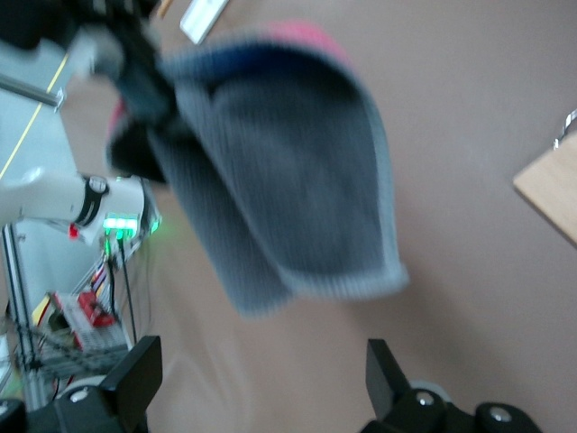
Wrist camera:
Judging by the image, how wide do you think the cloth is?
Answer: Approximately 11.1 cm
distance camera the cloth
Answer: Approximately 17.1 cm
